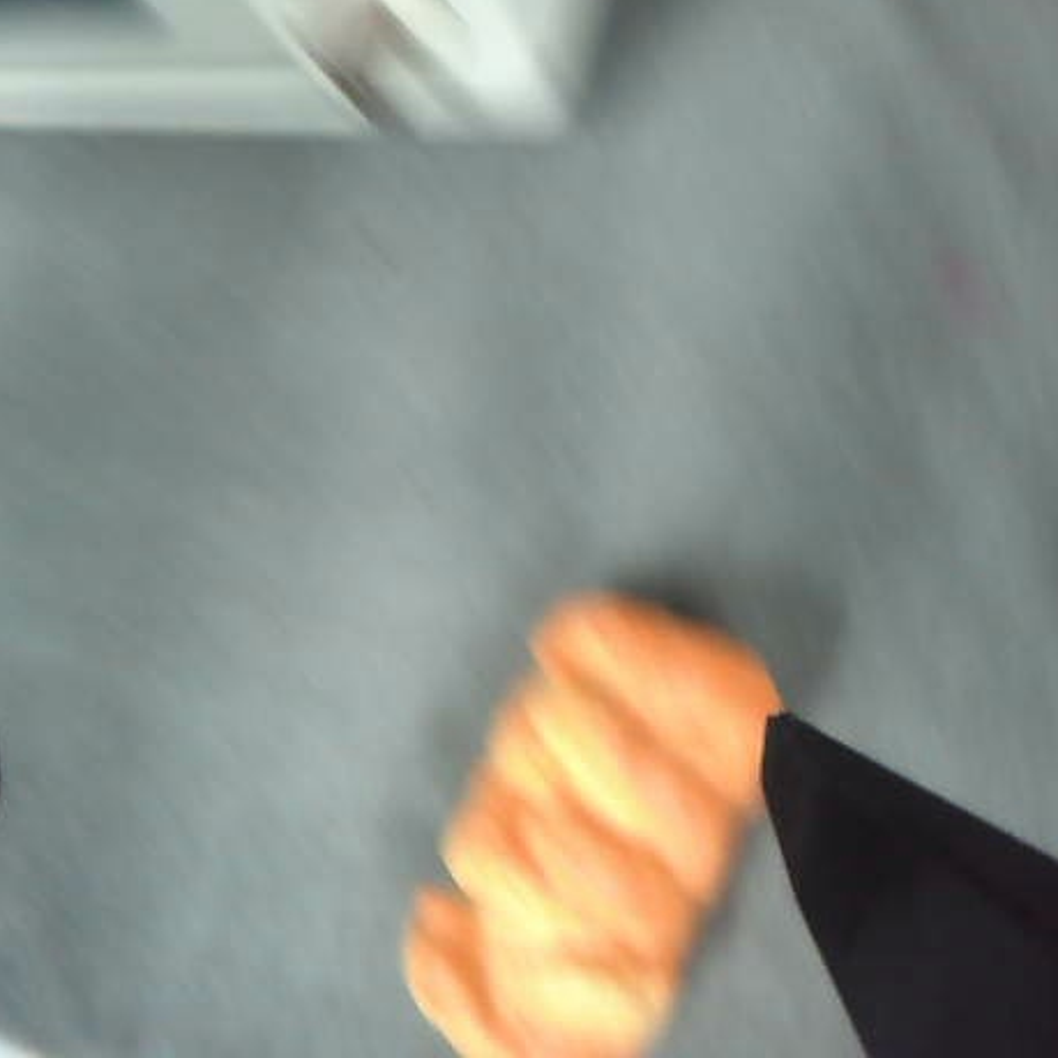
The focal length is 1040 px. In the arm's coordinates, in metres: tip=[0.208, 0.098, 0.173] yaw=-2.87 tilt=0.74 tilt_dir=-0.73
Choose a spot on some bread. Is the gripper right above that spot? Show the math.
Bread: at (602, 817)
Going straight down, the gripper lands at: (619, 756)
Gap right in the picture: about -0.005 m
Gap up in the picture: about -0.013 m
Picture right, in the arm's axes = (cos(yaw), sin(yaw)) = (cos(-2.87), sin(-2.87)) = (-0.963, -0.268)
Picture up, in the arm's axes = (-sin(yaw), cos(yaw)) = (0.268, -0.963)
Move = gap right * picture right + gap up * picture up = -0.005 * (-0.963, -0.268) + (-0.013) * (0.268, -0.963) = (0.001, 0.014) m
New position = tip + move = (0.208, 0.098) + (0.001, 0.014) = (0.209, 0.112) m
Length of the move = sqrt(0.001^2 + 0.014^2) = 0.014 m
Lined up (within 0.02 m)? 0.014 < 0.02, so yes
